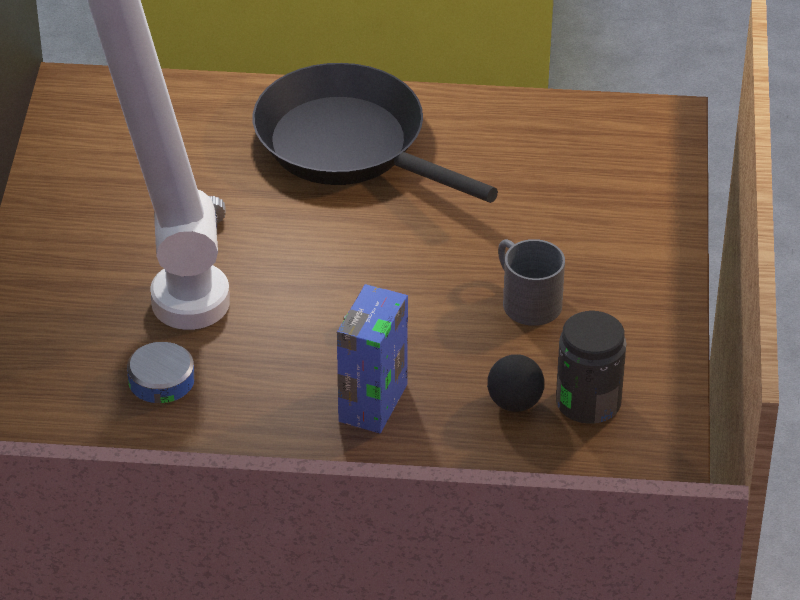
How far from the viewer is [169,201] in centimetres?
338.6

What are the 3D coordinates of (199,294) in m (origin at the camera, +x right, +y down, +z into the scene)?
(-0.262, -0.007, 3.506)

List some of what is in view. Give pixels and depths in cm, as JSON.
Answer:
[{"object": "ball", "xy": [515, 383], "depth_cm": 336.2}, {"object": "jar", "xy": [591, 367], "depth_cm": 332.1}]

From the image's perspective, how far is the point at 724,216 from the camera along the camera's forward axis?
4821 millimetres

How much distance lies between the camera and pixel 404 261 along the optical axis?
361.6 cm

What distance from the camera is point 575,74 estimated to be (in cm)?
511.5

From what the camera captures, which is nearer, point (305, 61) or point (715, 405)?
point (715, 405)

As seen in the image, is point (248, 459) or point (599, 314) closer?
point (248, 459)

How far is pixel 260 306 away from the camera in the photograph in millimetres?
3552

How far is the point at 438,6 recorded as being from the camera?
492.6cm

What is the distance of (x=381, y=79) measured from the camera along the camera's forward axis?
384.2 centimetres

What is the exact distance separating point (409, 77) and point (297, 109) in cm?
122.4

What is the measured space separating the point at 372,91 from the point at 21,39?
0.503m

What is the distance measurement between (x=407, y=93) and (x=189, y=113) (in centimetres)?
31.4

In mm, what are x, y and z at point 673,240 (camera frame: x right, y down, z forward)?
(372, -81, 3648)

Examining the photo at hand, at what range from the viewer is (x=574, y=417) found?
3389 mm

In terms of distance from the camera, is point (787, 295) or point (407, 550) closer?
point (407, 550)

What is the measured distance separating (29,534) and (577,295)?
3.030 feet
